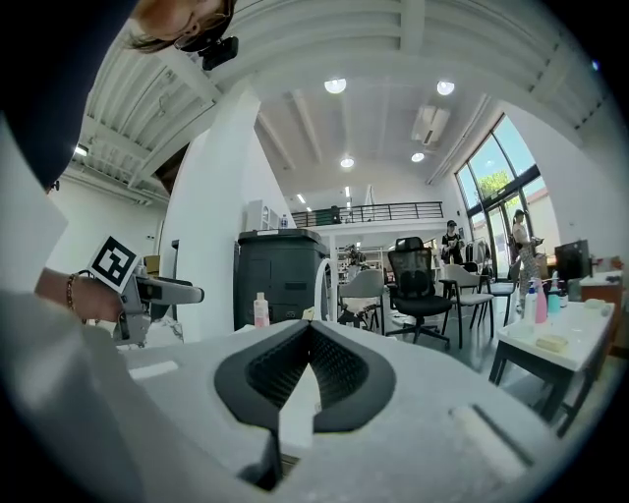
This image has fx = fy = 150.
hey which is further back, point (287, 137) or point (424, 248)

point (287, 137)

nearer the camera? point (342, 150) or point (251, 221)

point (251, 221)

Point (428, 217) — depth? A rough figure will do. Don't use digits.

eighteen feet

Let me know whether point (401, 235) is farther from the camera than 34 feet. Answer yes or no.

no

